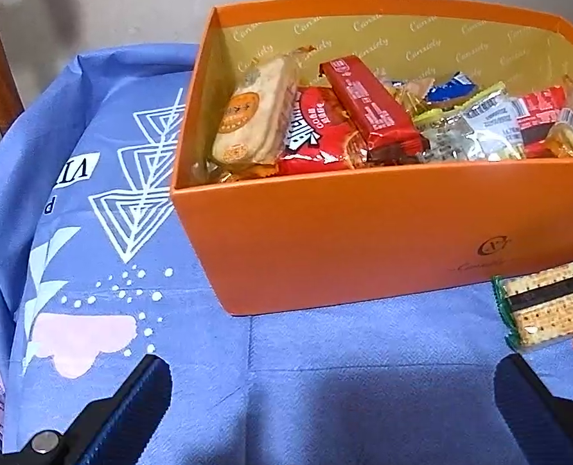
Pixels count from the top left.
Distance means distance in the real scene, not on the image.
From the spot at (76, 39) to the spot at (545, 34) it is 54.4 centimeters.
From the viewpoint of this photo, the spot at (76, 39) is 41.5 centimeters away.
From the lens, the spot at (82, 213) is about 31.7 centimeters away.
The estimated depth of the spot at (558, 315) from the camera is 20.0 centimeters.
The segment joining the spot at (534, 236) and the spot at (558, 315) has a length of 5.5 centimeters.
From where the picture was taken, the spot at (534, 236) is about 19.9 centimeters away.
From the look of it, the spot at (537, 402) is 7.4 centimeters from the camera.
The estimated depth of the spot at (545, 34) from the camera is 29.6 centimeters.
